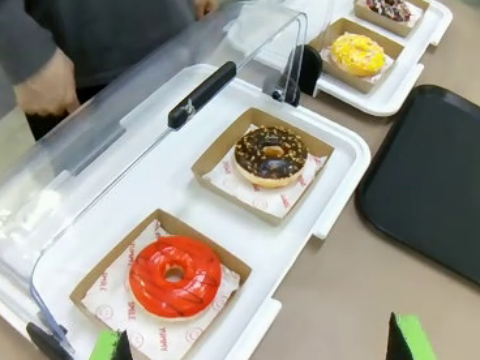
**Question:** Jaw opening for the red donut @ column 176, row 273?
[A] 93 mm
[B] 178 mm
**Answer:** A

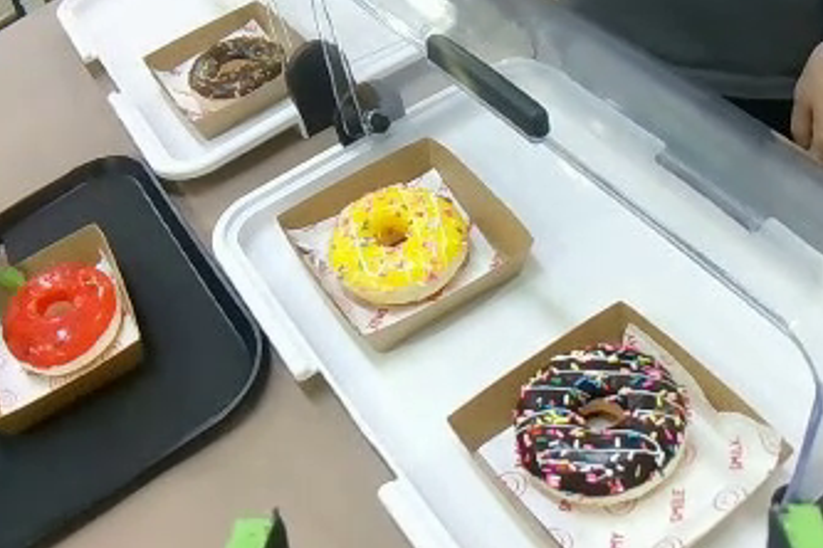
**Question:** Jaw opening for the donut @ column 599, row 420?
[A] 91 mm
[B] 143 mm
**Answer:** A

